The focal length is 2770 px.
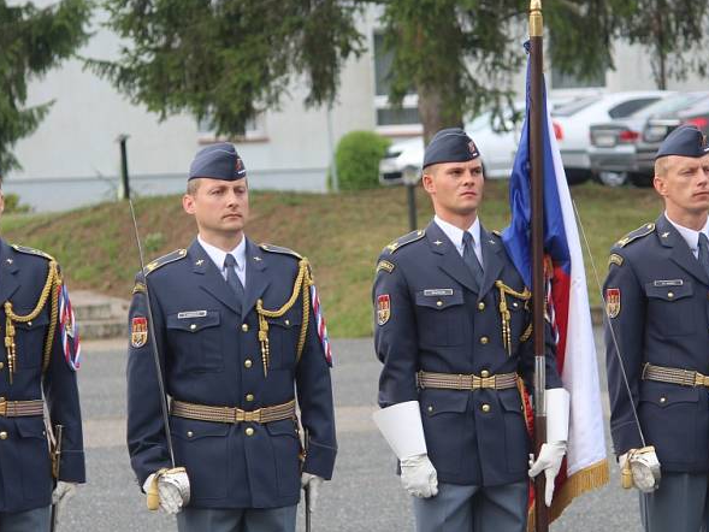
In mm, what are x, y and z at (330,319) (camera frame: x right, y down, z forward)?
(-227, 504, 26031)

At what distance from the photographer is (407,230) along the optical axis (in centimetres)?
2969

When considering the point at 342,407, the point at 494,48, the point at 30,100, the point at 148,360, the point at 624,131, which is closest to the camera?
the point at 148,360

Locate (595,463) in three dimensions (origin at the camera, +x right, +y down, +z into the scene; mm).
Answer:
(806, 663, 9266)

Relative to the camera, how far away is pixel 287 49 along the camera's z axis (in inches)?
1229

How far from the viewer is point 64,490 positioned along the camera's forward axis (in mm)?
9046

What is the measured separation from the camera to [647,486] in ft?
30.2

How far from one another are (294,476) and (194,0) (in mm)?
22385

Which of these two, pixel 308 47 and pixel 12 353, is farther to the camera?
pixel 308 47

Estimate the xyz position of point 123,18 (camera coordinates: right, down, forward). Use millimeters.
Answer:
(-2621, -2805, 31371)

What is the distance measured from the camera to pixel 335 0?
3095 centimetres

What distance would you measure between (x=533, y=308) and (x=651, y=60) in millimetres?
25429

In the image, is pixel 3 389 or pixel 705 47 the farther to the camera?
pixel 705 47

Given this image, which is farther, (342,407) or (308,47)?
(308,47)

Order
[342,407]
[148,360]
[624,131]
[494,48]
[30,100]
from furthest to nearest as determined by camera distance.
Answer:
[30,100], [624,131], [494,48], [342,407], [148,360]

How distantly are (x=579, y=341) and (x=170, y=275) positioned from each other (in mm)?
1425

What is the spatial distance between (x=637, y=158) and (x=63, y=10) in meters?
11.1

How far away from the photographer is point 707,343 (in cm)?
943

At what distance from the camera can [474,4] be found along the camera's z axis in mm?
28301

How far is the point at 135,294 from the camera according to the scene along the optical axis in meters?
8.89

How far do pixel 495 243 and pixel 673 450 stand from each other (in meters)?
0.93

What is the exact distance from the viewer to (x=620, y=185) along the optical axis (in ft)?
125

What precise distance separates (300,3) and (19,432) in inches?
876
